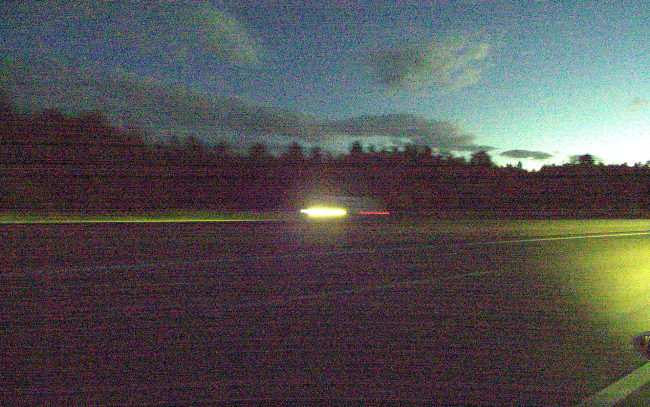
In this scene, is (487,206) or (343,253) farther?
(487,206)

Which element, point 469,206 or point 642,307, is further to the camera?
point 469,206

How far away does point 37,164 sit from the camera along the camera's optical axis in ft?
135

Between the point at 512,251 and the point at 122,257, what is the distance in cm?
1136

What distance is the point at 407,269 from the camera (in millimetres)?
7566

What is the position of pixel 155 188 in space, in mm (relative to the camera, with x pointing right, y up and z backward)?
(-24092, 2322, -46575)

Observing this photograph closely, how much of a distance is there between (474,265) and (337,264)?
135 inches

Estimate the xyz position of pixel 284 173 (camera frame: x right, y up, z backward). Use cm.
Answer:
(-716, 520, -5590)

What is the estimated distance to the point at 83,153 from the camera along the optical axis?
42.5 meters

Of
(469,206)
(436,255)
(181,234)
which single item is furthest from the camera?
(469,206)

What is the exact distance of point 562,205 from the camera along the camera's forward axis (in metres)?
76.4

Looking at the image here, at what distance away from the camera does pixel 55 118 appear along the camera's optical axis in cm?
4796

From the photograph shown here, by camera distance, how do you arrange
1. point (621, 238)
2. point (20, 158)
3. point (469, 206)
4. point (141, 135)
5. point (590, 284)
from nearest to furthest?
1. point (590, 284)
2. point (621, 238)
3. point (20, 158)
4. point (141, 135)
5. point (469, 206)

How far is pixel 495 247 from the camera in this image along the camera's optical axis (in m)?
11.8

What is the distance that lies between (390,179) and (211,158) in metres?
27.9

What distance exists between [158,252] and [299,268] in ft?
12.6

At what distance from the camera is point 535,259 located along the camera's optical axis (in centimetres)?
948

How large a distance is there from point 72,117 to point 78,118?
1088 mm

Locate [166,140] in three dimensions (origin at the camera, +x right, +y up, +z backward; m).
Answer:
(-25.09, 9.76, -51.88)

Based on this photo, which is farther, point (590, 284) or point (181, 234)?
point (181, 234)

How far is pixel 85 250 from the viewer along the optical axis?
779cm

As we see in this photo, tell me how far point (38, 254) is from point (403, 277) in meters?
7.95

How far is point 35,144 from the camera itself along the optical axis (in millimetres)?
38408
